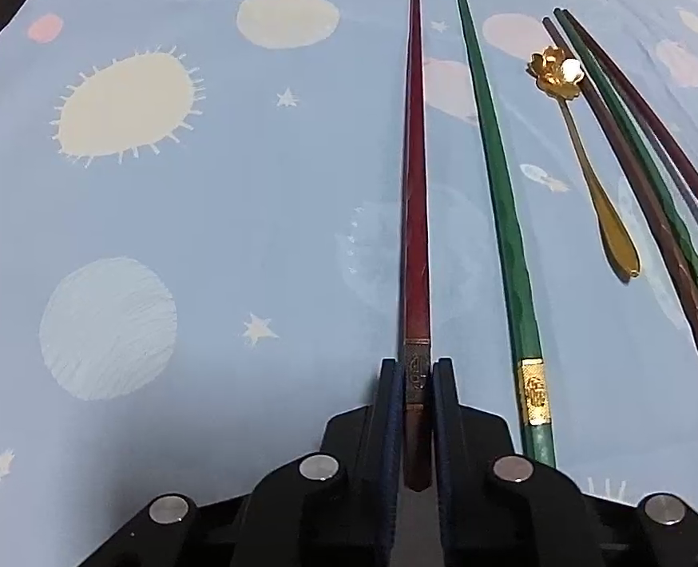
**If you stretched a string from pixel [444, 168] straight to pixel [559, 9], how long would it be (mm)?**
Just about 155 mm.

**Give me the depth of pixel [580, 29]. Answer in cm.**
I'd say 22.4 cm.

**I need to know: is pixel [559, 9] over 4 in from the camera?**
Yes

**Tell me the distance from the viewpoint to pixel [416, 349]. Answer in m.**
0.138 m.

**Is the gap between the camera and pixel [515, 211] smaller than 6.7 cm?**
No

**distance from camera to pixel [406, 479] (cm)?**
That's 12.3 cm.

